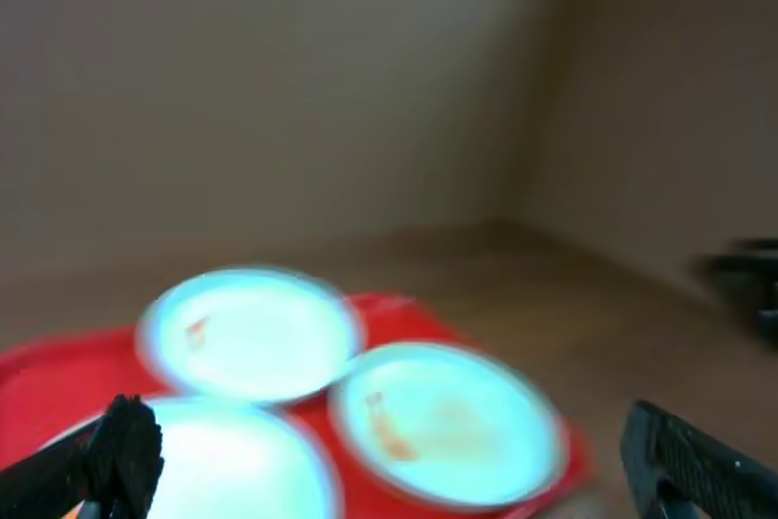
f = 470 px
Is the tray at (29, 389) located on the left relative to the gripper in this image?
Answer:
yes
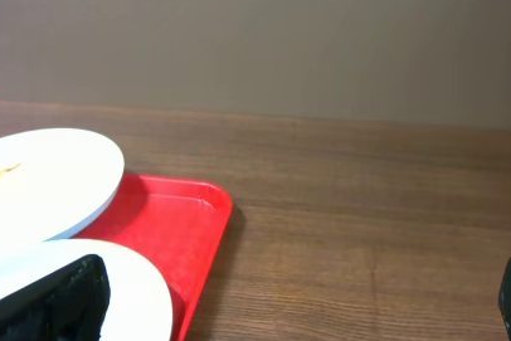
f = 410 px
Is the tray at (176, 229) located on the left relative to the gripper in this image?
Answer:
yes
